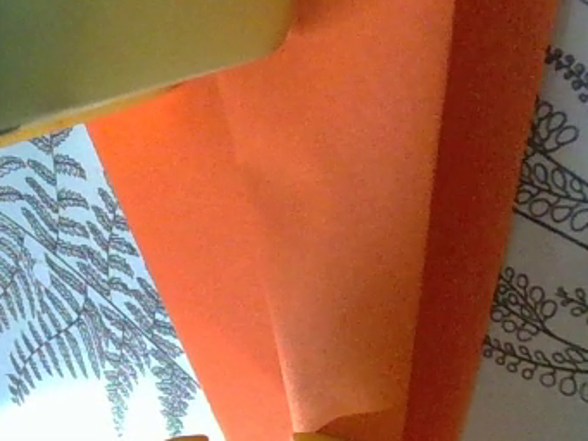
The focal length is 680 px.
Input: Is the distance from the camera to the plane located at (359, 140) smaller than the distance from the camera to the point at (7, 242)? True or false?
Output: true
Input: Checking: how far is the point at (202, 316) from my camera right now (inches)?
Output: approx. 4.4 inches
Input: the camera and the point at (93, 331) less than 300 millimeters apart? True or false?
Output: true
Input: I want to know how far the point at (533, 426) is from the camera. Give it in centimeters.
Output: approx. 8.3 centimeters
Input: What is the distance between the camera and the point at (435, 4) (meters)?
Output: approx. 0.076 meters
